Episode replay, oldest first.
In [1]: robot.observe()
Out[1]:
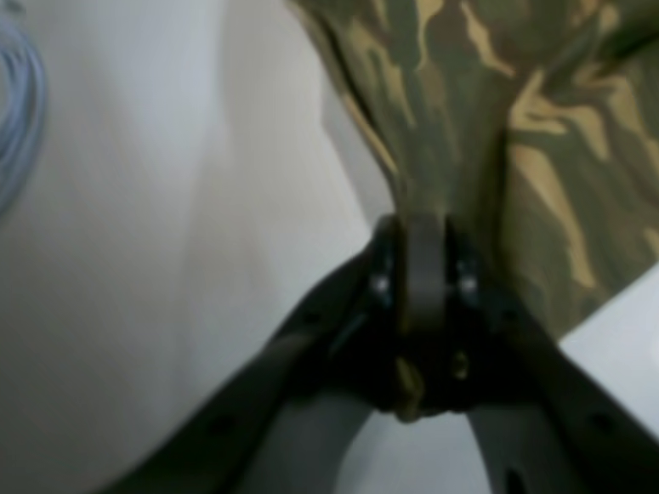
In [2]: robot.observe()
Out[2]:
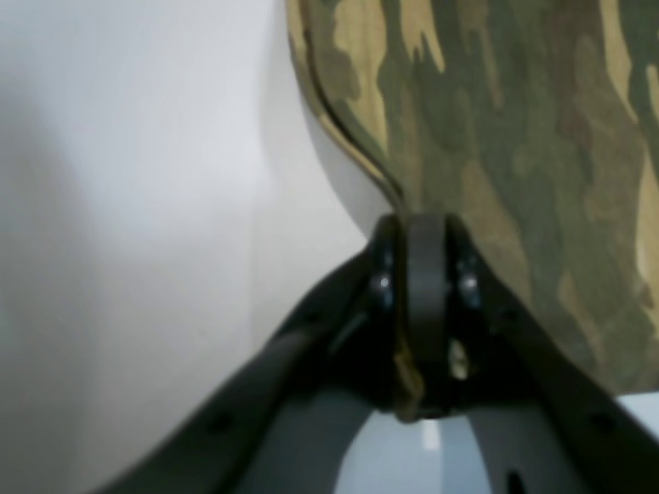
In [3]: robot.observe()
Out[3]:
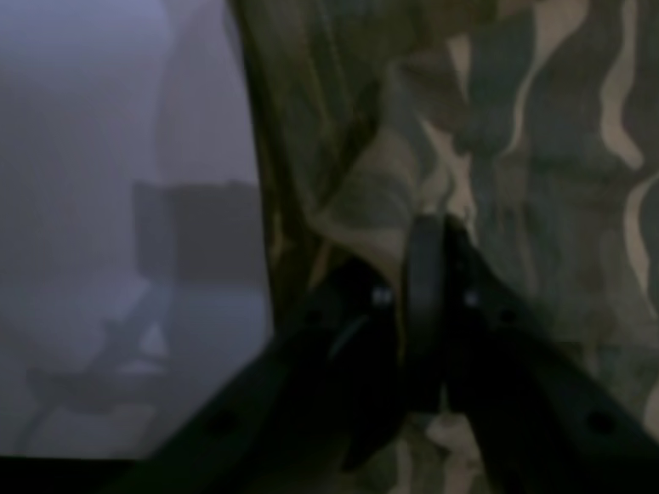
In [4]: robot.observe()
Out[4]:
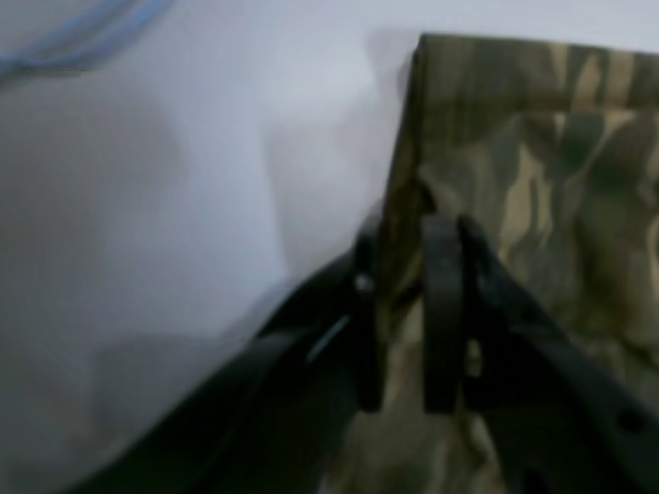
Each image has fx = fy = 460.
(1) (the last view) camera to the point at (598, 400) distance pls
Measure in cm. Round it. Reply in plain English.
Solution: I'd say 6 centimetres.
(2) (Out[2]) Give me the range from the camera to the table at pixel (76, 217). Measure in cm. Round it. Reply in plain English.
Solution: Close to 17 centimetres.
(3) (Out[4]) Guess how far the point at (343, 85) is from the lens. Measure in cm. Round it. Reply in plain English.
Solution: Its depth is about 21 centimetres.
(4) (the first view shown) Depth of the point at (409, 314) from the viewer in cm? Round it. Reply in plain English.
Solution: Close to 10 centimetres.
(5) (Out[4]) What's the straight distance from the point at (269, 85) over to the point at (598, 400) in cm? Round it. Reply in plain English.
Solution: I'd say 19 centimetres.
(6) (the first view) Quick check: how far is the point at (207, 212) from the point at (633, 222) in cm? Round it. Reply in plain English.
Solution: They're about 21 centimetres apart.
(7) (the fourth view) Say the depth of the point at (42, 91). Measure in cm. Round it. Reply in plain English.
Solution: Roughly 24 centimetres.
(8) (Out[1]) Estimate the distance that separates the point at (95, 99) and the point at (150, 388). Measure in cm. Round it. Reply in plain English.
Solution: Roughly 19 centimetres.
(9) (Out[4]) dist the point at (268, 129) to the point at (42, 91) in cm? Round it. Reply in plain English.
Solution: About 11 centimetres apart.
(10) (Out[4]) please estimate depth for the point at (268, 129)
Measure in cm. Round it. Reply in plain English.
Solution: Around 21 centimetres.
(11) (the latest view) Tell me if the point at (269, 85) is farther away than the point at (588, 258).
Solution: yes
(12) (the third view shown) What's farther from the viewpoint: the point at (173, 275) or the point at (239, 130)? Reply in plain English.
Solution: Looks like the point at (173, 275).
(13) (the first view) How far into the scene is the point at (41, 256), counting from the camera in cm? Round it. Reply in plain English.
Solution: Maybe 35 centimetres.
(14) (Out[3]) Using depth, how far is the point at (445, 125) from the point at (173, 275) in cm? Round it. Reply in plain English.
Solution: ~11 centimetres
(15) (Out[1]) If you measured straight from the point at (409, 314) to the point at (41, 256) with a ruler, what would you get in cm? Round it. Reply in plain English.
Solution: Best guess: 33 centimetres.
